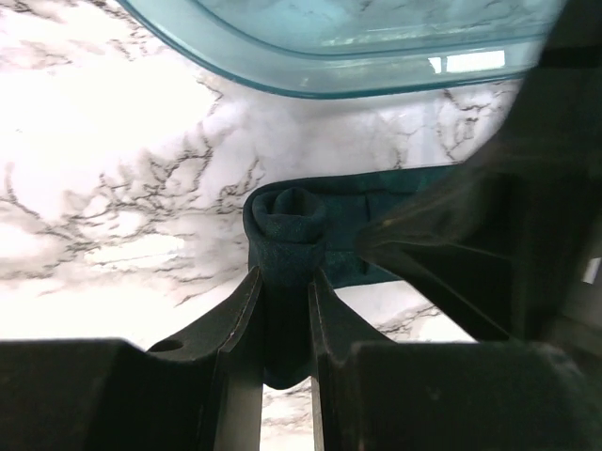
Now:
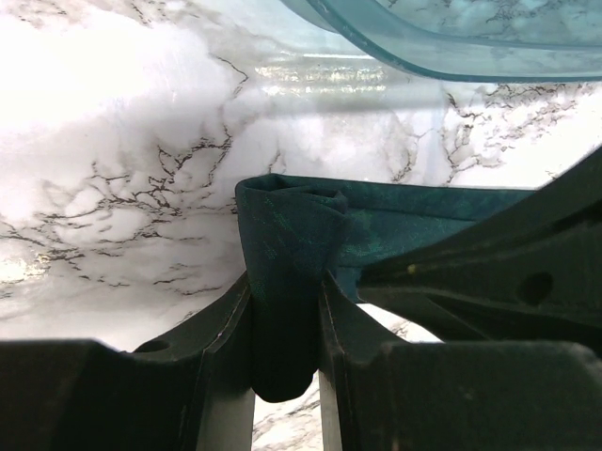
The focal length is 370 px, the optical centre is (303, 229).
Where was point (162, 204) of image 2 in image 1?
[157, 206]
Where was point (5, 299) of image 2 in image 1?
[45, 278]
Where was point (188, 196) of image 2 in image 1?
[178, 200]
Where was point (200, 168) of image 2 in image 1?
[187, 176]
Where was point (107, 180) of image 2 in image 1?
[112, 189]
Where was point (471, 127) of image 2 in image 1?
[475, 120]
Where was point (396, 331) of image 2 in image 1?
[397, 327]
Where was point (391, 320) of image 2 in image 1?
[391, 317]
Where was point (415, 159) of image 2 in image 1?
[406, 157]
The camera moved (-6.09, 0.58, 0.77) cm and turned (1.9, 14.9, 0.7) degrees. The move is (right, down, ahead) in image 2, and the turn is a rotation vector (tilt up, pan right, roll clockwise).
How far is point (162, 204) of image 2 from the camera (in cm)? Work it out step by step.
In image 1: (157, 206)
Lens distortion: small
Corrected for the turn = (157, 206) rotated by (-1.9, -14.9, -0.7) degrees = (30, 218)
Disparity in x = 30 - 162 = -132 px
Pixels from centre = 30 - 303 = -273 px
Depth = (focal length * move right - pixels from centre * move ahead) / disparity = (370 * (-6.09) - (-273) * 0.77) / (-132) = (-2253.3 - (-210.21)) / (-132) = -2043.09 / (-132) = 15.5 cm
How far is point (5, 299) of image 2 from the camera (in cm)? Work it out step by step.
In image 1: (45, 278)
Lens distortion: small
Corrected for the turn = (45, 278) rotated by (-1.9, -14.9, -0.7) degrees = (-136, 310)
Disparity in x = -136 - 5 = -141 px
Pixels from centre = -136 - 303 = -439 px
Depth = (focal length * move right - pixels from centre * move ahead) / disparity = (370 * (-6.09) - (-439) * 0.77) / (-141) = (-2253.3 - (-338.03)) / (-141) = -1915.27 / (-141) = 13.6 cm
